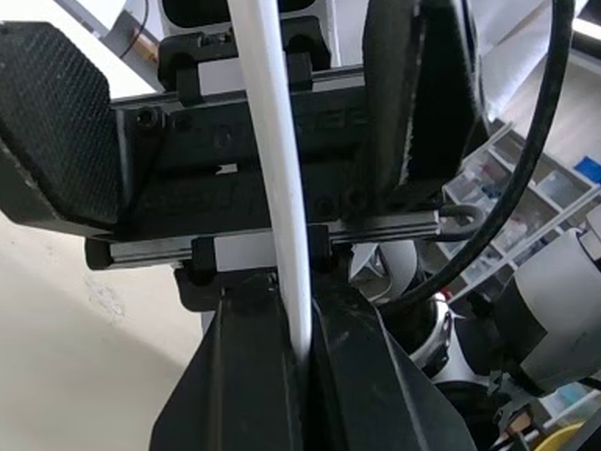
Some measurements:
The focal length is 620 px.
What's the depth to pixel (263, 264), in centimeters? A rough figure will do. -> 13 centimeters
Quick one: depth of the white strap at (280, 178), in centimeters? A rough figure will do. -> 7 centimeters
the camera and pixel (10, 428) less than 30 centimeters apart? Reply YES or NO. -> YES
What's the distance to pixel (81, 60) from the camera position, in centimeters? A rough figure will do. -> 12 centimeters
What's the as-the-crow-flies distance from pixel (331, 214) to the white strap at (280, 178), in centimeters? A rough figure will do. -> 6 centimeters
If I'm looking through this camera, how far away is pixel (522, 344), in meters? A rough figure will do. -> 0.32 meters
